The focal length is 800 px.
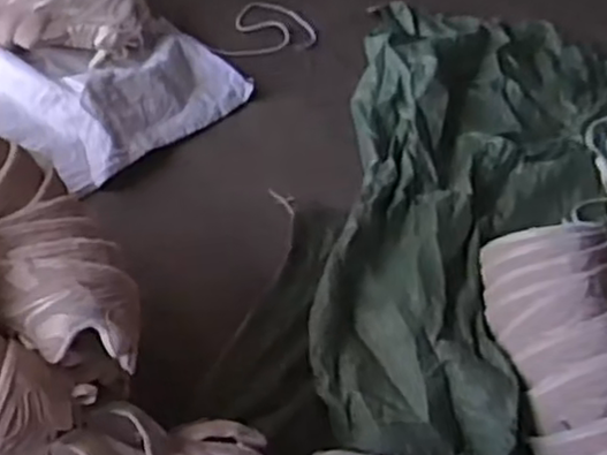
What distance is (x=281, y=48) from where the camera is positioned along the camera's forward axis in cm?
156.0

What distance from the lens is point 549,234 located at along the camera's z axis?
1160 millimetres

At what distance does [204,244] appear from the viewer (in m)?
1.183

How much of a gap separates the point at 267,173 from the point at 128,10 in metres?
0.358

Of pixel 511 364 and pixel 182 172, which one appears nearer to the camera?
pixel 511 364

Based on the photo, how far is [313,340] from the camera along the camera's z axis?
1.041m

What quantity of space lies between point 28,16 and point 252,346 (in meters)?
0.674

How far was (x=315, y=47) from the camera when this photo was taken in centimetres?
157.7

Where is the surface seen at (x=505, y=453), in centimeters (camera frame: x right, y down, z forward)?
(23.6, 27.1, 98.6)

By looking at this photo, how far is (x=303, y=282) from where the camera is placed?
1117mm

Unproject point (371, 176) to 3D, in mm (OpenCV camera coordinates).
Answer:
(100, -76, 1306)

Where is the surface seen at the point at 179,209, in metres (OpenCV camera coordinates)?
(-0.194, -0.029, 1.237)

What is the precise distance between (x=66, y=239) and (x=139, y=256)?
39.0cm

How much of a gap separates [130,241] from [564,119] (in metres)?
0.855

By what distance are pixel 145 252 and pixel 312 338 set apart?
0.936 ft

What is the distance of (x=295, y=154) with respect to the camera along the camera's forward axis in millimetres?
1342

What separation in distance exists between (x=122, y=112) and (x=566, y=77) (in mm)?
866

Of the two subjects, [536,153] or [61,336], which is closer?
[61,336]

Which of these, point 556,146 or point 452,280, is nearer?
point 452,280

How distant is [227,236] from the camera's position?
120.4 centimetres

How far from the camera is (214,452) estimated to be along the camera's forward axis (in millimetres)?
801

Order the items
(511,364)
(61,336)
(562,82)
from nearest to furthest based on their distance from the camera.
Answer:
1. (61,336)
2. (511,364)
3. (562,82)

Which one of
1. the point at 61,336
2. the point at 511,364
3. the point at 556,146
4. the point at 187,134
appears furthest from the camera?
the point at 556,146
